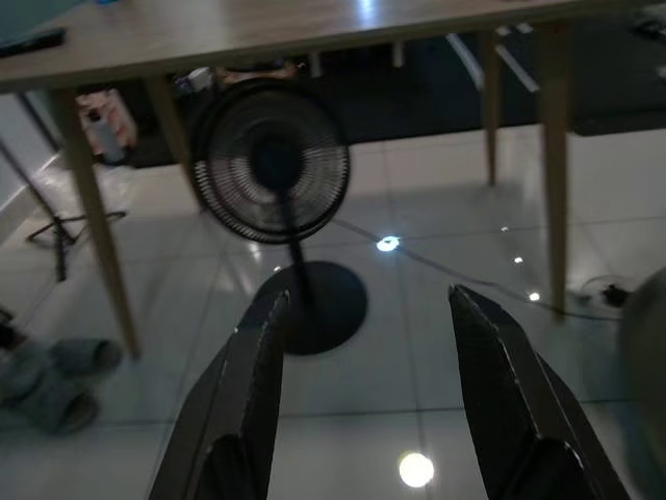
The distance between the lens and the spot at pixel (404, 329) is 1.056m.
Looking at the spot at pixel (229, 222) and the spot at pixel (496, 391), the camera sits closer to the spot at pixel (496, 391).
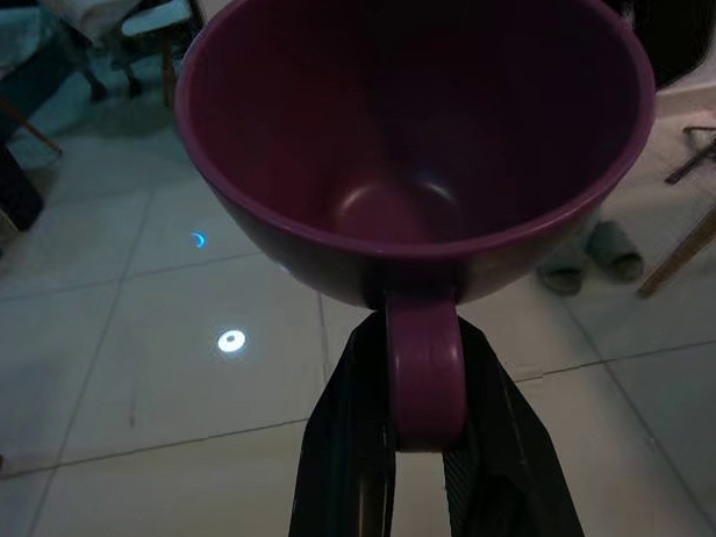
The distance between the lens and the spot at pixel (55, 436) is 0.895m.
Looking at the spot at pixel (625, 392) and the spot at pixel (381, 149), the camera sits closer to the spot at pixel (381, 149).
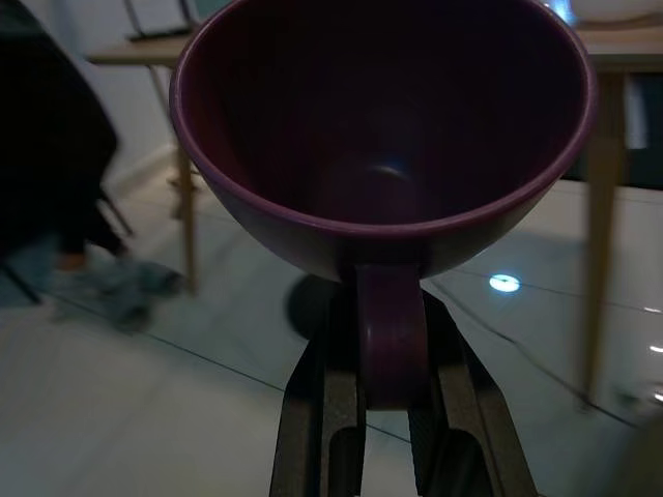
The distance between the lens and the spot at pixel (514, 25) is 0.097m.
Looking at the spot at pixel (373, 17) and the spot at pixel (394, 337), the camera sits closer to the spot at pixel (394, 337).
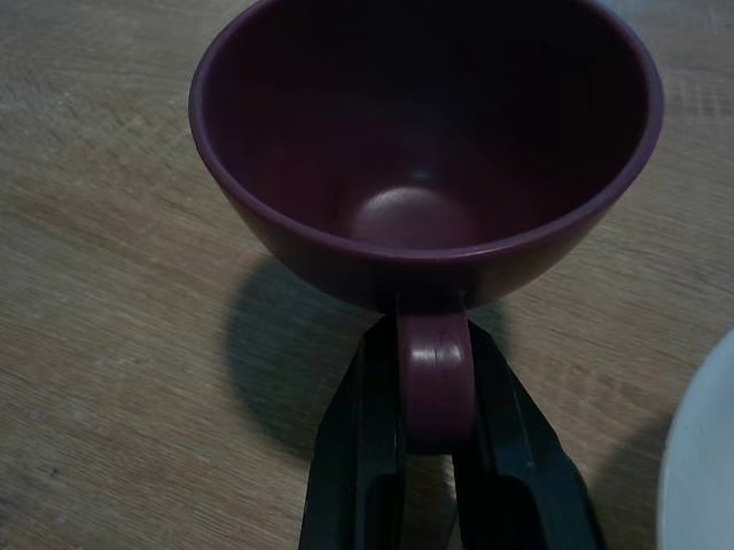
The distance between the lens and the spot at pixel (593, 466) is 0.128m.
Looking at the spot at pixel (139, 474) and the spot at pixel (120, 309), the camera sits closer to the spot at pixel (139, 474).
